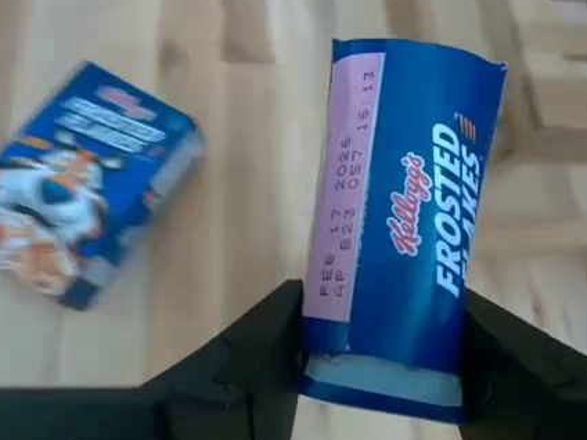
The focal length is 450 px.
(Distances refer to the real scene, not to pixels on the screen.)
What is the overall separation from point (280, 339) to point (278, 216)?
0.714 feet

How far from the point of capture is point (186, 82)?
1.040ft

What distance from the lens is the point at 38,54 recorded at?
310 mm

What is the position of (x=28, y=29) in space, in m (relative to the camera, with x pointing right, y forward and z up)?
(-0.179, 0.315, 0.129)

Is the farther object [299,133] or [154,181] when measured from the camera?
[299,133]

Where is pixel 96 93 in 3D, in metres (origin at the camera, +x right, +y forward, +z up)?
(-0.110, 0.259, 0.071)

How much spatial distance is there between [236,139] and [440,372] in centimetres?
25.1

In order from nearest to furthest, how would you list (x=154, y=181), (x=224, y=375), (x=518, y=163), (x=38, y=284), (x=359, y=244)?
(x=224, y=375), (x=359, y=244), (x=518, y=163), (x=38, y=284), (x=154, y=181)

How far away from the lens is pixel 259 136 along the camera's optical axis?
0.311 m

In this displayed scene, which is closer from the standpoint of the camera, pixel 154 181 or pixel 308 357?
pixel 308 357

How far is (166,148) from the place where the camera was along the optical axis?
253 mm

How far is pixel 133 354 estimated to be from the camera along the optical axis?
25.7 centimetres

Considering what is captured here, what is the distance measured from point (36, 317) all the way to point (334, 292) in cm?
23.3

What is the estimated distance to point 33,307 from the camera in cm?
25.9

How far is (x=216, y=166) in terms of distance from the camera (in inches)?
11.78

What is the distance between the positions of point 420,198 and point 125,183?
0.197 m

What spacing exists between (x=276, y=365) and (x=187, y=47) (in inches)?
11.81

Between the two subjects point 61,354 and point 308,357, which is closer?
point 308,357

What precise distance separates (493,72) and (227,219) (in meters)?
0.216

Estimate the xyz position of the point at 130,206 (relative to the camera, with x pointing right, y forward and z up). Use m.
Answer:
(-0.085, 0.241, 0.007)

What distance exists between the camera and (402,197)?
83 millimetres

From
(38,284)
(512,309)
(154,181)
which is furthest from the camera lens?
(512,309)

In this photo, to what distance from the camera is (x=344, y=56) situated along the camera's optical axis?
96 millimetres
